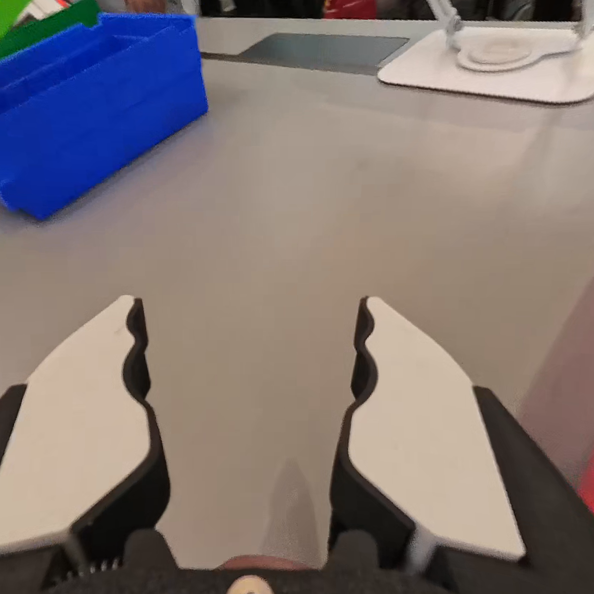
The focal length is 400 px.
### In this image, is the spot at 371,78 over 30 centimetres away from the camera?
Yes

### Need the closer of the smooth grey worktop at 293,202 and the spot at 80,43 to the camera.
The smooth grey worktop at 293,202

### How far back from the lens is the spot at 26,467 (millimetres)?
Roughly 62 millimetres

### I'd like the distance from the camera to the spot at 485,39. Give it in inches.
Roughly 20.9 inches

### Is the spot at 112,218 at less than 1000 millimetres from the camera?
Yes

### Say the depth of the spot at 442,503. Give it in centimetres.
Roughly 6.6 centimetres

